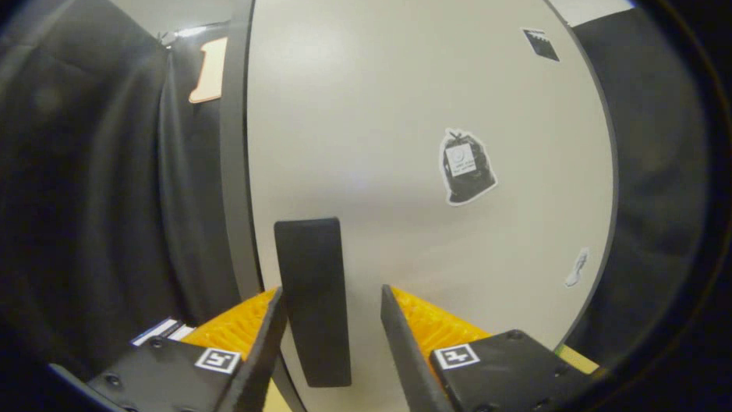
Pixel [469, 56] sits 5.5 in from the camera.
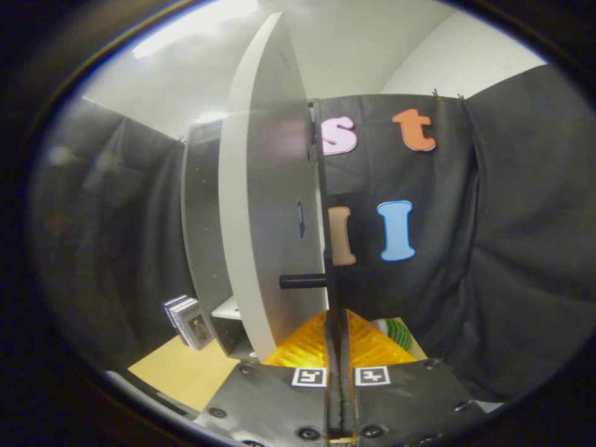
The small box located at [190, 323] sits 27.4 in from the camera.
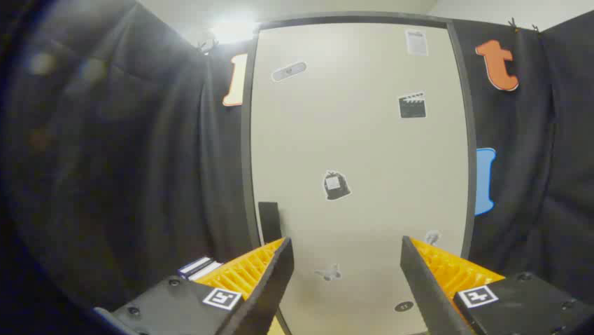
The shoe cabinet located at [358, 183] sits 12.5 in from the camera.
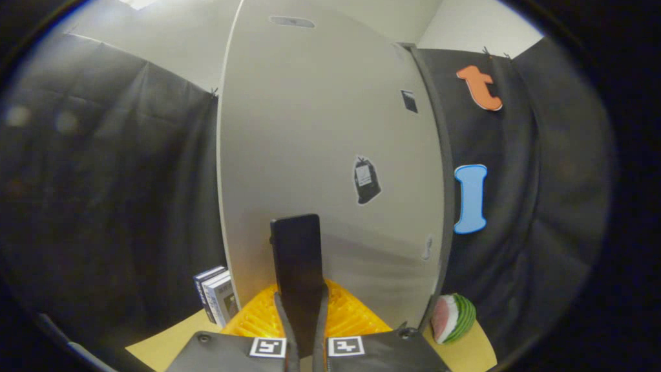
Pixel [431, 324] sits 21.9 in from the camera.
